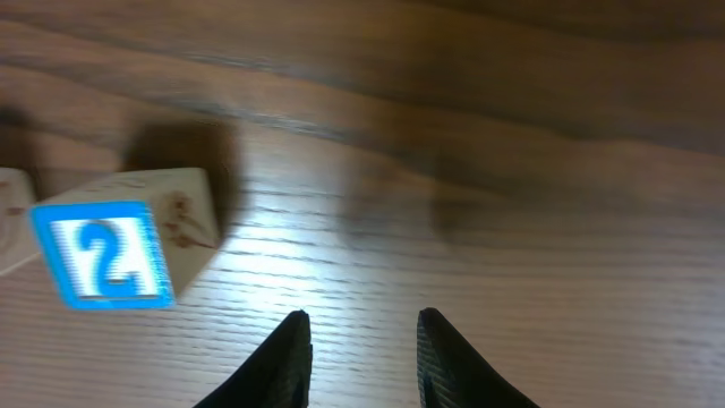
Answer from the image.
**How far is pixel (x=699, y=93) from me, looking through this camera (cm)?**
9.6

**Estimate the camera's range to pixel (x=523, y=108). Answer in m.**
0.100

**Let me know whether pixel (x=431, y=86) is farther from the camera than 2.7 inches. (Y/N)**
Y

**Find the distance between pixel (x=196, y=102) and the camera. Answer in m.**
0.105

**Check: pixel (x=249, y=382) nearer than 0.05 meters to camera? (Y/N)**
N

